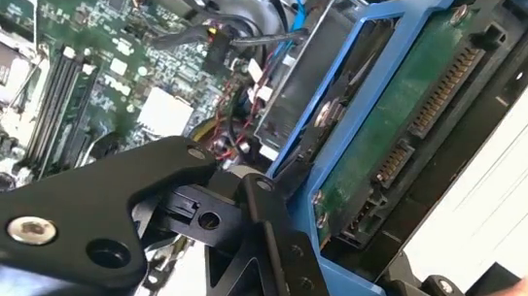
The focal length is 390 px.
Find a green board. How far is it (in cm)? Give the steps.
Location: (433, 51)
Edge pixels: (325, 218), (450, 24)
Size in pixels = √((450 − 325)² + (218 − 24)²) = 231 px
Real size ≈ 6.9 cm
Distance = focal length × real size ÷ size in pixels = 390 × 6.9 ÷ 231 = 11.6 cm
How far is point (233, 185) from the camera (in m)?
0.121
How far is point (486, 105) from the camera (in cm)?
10.6
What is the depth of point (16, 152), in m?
0.424
